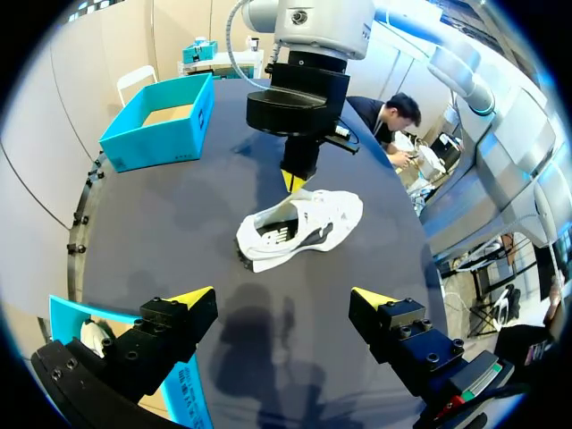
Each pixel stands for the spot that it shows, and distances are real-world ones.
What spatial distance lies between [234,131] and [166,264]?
17.25 inches

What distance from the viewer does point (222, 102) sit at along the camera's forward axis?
2.099 ft

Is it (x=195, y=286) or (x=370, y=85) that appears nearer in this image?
(x=195, y=286)

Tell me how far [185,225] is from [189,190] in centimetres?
9.5

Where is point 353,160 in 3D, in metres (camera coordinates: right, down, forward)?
(0.222, -0.187, 0.559)

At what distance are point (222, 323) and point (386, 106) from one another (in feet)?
4.379

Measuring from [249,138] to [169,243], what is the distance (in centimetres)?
37.7

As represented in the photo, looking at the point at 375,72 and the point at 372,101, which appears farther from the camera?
the point at 375,72

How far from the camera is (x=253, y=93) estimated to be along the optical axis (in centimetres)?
15.0

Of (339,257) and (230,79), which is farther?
(230,79)

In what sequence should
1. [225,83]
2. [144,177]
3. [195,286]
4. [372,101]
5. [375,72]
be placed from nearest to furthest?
[195,286] < [144,177] < [225,83] < [372,101] < [375,72]

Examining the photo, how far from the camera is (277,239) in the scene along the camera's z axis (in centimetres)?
34.9

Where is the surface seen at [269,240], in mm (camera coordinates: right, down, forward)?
(-27, 40, 344)

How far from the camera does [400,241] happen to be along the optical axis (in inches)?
17.20

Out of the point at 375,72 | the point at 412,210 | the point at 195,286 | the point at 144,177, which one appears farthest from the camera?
the point at 375,72

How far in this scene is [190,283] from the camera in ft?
1.051

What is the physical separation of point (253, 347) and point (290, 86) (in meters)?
0.391

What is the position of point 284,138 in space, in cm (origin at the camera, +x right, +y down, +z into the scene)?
(0.1, -25.4, 55.9)

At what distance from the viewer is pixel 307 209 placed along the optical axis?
310 millimetres

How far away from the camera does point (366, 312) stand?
3.11 inches

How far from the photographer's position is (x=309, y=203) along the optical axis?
0.327 meters

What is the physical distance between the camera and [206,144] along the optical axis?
503mm

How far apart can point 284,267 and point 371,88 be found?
2478mm
